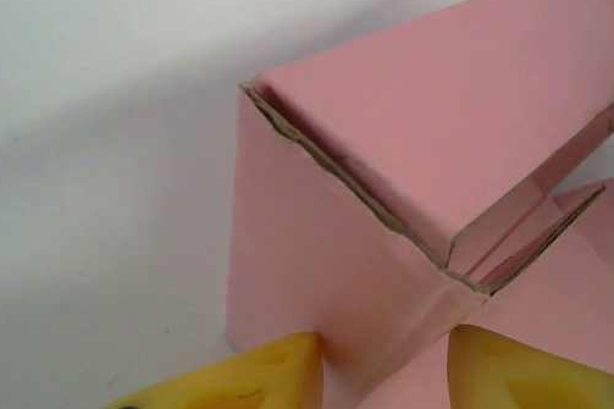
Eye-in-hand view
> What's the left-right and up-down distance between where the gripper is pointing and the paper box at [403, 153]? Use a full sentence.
The lateral and vertical move bringing the gripper in line with the paper box at [403, 153] is 3 millimeters to the right and 44 millimeters up.
